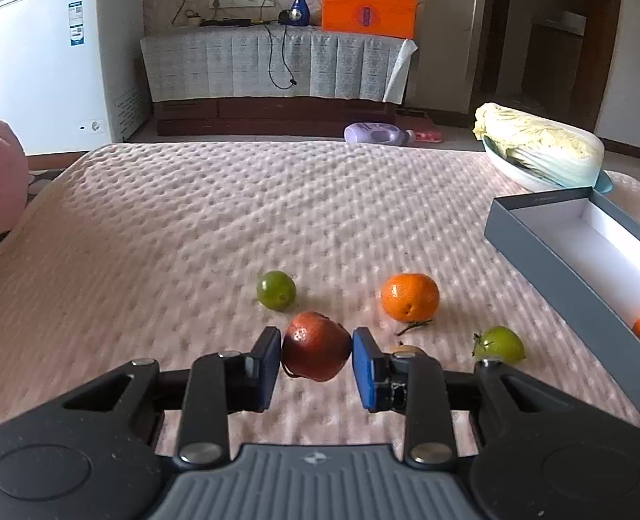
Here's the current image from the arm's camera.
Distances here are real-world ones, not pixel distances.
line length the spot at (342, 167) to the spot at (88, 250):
299 millimetres
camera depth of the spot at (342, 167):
460 millimetres
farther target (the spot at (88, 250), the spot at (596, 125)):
The spot at (596, 125)
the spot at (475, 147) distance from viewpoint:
1924 millimetres
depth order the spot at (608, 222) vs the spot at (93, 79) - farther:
The spot at (93, 79)
